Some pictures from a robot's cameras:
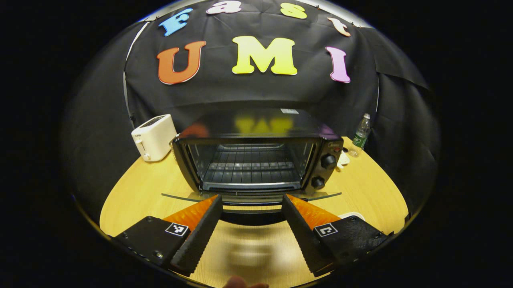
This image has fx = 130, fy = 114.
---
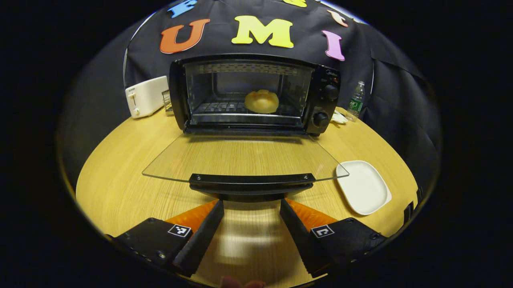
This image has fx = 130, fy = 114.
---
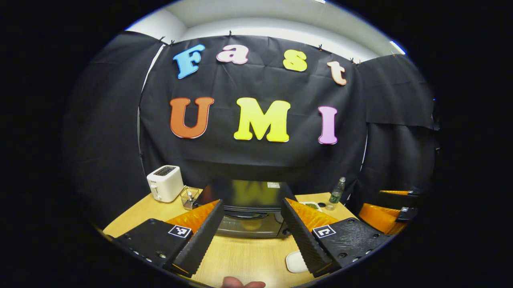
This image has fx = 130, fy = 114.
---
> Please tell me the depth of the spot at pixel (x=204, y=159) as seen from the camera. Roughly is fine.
0.73m
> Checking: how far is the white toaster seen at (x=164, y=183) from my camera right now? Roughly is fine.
0.44m
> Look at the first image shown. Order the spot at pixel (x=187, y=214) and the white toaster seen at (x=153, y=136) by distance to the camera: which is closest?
the spot at pixel (x=187, y=214)
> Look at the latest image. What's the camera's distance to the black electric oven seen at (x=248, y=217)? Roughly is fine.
0.28m
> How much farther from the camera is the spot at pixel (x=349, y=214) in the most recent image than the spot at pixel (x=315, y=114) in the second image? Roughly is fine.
0.19m
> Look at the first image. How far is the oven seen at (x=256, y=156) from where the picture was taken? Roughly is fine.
0.36m
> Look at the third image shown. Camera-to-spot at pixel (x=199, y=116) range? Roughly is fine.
0.70m
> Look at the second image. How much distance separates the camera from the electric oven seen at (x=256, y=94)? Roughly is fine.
0.24m
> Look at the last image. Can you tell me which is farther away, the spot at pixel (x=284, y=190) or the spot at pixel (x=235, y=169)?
the spot at pixel (x=235, y=169)
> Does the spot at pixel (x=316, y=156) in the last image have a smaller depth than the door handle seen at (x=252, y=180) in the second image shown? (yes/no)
no
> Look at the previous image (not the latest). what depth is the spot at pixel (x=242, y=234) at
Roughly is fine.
0.11m
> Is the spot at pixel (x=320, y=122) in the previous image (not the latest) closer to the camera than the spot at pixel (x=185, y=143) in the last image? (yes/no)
yes
